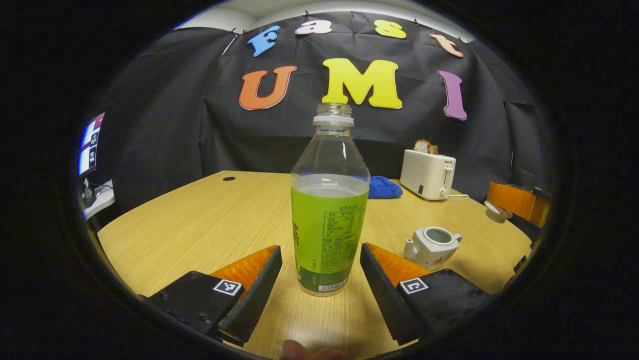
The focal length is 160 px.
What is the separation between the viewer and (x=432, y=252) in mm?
122

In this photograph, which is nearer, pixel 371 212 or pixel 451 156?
pixel 371 212

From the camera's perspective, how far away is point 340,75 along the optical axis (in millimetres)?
516

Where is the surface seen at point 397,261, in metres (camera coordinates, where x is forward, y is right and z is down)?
(0.101, 0.061, 0.068)

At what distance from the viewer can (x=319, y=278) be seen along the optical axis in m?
0.12

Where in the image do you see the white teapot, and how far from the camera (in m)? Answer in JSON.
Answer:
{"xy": [432, 245], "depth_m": 0.130}

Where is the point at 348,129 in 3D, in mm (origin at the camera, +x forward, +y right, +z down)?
(99, 19, -42)

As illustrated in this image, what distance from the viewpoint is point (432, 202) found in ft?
1.29

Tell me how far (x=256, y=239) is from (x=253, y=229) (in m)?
0.03

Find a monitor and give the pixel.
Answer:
(91, 145)

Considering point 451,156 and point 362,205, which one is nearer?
point 362,205

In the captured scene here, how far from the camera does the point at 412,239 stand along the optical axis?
0.17 metres

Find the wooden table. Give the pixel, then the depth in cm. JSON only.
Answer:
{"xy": [199, 225], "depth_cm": 23.2}

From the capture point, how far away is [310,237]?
10.5 cm

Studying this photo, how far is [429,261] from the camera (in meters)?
0.13

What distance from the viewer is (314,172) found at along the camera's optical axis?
95 millimetres

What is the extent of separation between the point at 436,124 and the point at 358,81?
1.287 ft

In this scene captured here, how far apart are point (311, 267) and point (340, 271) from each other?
0.03 metres

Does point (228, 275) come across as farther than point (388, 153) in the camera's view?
No

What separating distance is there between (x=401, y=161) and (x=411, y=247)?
20.43 inches

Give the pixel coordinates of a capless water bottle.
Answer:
(327, 220)

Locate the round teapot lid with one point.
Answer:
(497, 212)
